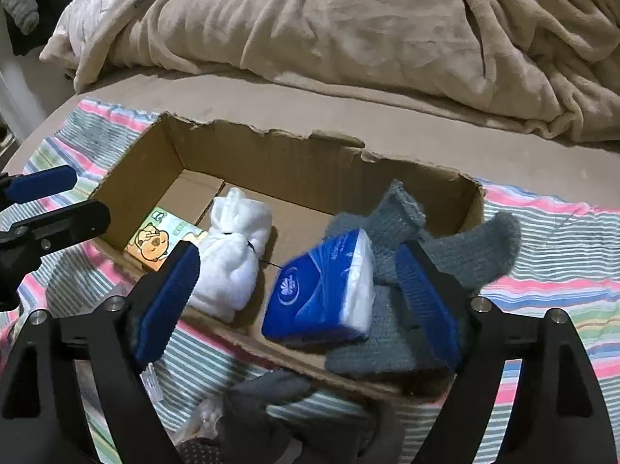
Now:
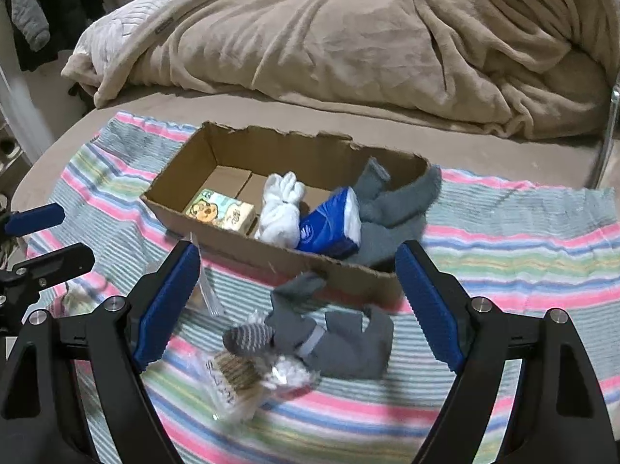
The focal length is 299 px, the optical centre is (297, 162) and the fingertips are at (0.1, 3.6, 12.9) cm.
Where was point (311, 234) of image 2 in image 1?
[296, 294]
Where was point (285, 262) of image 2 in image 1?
[249, 346]
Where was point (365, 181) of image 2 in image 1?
[384, 217]
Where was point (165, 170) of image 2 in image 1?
[106, 180]
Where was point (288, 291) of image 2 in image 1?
[251, 392]
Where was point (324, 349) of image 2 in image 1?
out of view
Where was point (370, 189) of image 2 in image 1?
[393, 231]
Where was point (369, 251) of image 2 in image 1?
[383, 339]
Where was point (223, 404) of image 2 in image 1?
out of view
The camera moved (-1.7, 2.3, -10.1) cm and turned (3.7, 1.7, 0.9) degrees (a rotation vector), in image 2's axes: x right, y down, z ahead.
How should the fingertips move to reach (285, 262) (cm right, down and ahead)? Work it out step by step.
Match in image 1: (249, 346)
Lens distortion: too large to triangulate
Depth by eye ≈ 22.1 cm
Right of the camera ≈ -1.0 cm
Down from the camera ≈ 7.7 cm
From the fingertips = (right, down, depth) - fingertips = (-1.0, 7.7, 22.1) - (0.1, 3.6, 12.9) = (-1.1, 4.1, 9.2) cm
Between the fingers? no
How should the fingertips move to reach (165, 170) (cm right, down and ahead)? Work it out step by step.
Match in image 1: (106, 180)
Lens distortion: too large to triangulate
Depth by eye ≈ 29.4 cm
Right of the camera ≈ -14.0 cm
Down from the camera ≈ 0.9 cm
From the fingertips = (right, down, depth) - fingertips = (-14.0, 0.9, 29.4) - (0.1, 3.6, 12.9) = (-14.1, -2.7, 16.5) cm
Between the fingers? no
